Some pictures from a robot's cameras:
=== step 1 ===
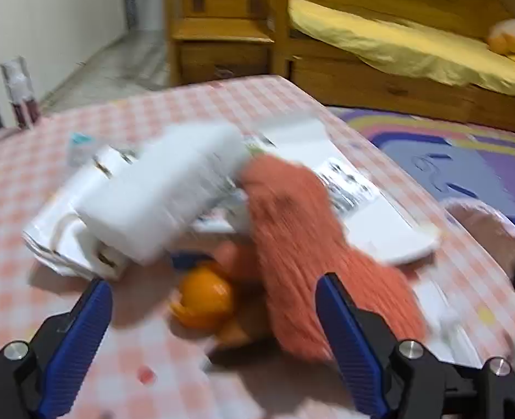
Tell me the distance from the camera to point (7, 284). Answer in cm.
19.0 centimeters

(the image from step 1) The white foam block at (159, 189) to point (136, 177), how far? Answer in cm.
2.3 centimeters

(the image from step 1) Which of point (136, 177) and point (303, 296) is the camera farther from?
Point (136, 177)

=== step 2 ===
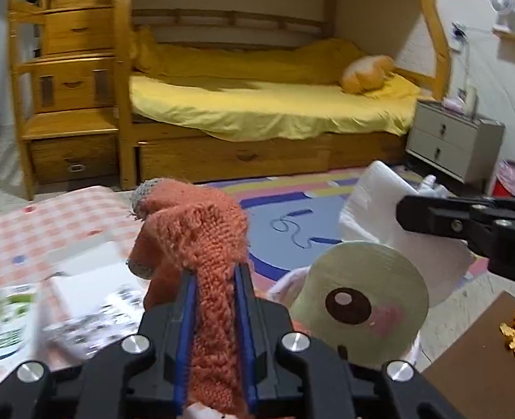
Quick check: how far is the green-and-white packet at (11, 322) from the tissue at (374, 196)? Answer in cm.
26.5 centimeters

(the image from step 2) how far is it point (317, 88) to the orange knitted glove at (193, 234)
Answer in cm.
221.3 centimeters

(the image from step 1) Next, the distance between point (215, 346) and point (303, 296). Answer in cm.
6.5 centimeters

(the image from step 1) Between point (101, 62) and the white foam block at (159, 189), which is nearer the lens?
The white foam block at (159, 189)

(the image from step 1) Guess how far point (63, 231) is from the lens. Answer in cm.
19.9 centimeters

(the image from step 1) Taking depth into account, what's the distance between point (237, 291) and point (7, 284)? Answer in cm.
16.6 centimeters

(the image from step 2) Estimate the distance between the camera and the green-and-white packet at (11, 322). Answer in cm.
19.5 centimeters

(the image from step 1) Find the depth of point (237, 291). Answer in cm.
18.6 centimeters

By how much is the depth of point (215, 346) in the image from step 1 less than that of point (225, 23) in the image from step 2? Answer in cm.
228.4 centimeters

